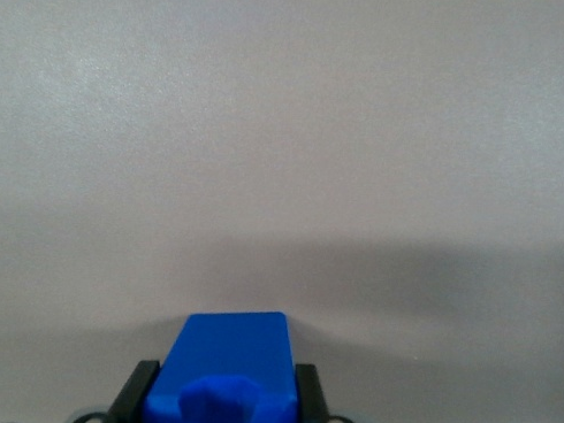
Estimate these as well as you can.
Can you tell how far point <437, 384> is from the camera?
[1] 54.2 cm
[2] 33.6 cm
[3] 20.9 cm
3
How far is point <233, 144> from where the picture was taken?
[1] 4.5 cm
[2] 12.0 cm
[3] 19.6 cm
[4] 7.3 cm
3
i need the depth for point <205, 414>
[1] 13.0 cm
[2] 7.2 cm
1
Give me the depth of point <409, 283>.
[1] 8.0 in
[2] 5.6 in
1
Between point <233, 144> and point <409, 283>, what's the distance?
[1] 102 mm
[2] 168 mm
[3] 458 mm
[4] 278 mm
1
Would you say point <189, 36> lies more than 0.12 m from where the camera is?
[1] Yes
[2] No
1
